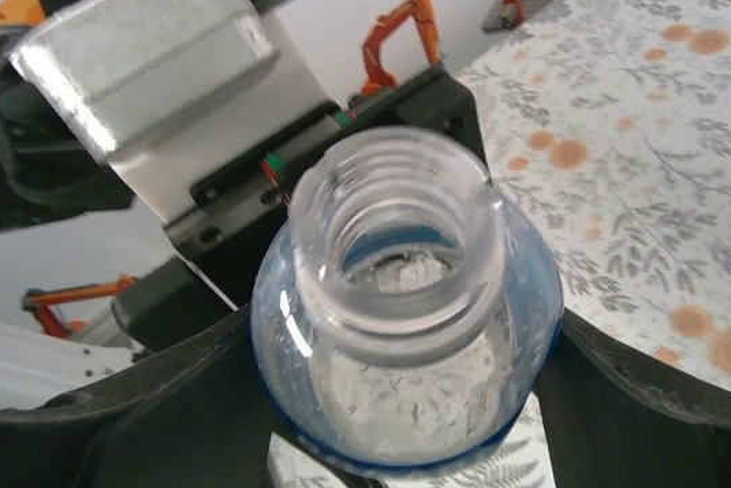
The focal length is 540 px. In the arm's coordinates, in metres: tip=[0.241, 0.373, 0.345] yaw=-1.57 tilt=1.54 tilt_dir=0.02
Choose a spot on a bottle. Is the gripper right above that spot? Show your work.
Bottle: pixel (406, 306)
Going straight down, the gripper lands at: (407, 304)
Gap right in the image: about 0.019 m
Gap up in the image: about -0.027 m
Image right, in the arm's axes = (cos(yaw), sin(yaw)) = (cos(-1.57), sin(-1.57)) = (0.001, -1.000)
Image up, in the arm's axes = (-sin(yaw), cos(yaw)) = (1.000, 0.001)
Move = gap right * image right + gap up * image up = 0.019 * (0.001, -1.000) + (-0.027) * (1.000, 0.001) = (-0.027, -0.019) m
Target = tip + move = (0.241, 0.373) + (-0.027, -0.019) = (0.214, 0.354) m
Length of the move = sqrt((-0.027)^2 + (-0.019)^2) = 0.033 m
Lined up (within 0.02 m)? 0.033 >= 0.02, so no
